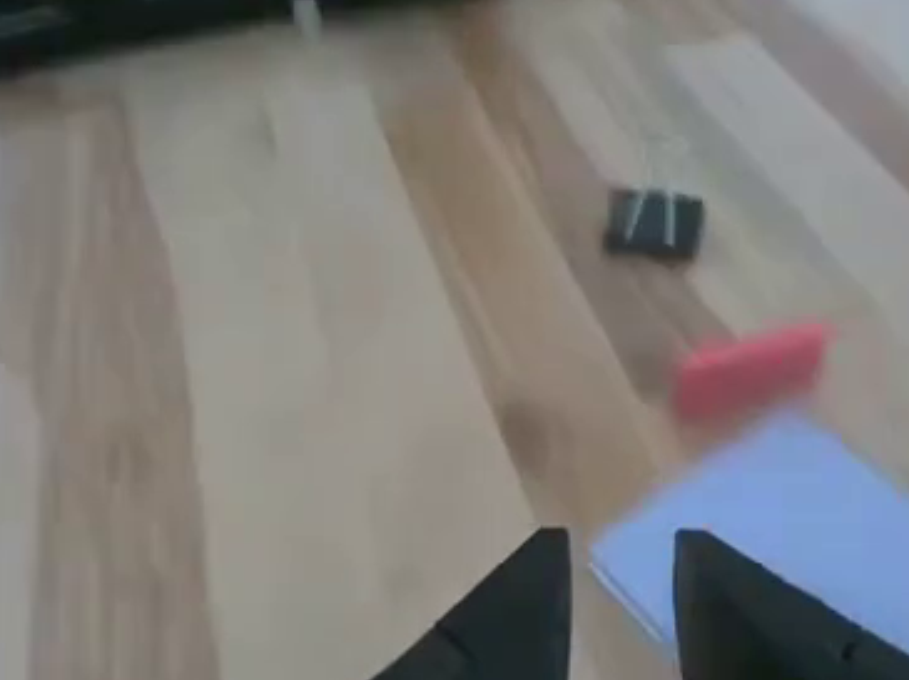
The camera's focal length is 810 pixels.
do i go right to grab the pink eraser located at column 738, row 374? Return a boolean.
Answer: True
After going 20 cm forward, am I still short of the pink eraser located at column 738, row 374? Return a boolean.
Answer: False
